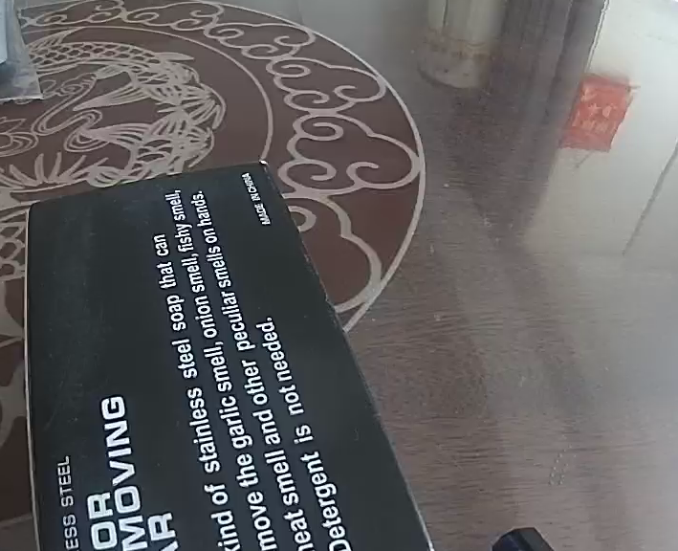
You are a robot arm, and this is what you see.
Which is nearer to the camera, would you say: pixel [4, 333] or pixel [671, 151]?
Pixel [4, 333].
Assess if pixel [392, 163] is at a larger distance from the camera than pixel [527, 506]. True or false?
True.
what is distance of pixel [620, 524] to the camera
Approx. 12.2 centimeters.
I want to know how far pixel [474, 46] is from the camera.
Approx. 30.1 centimeters.
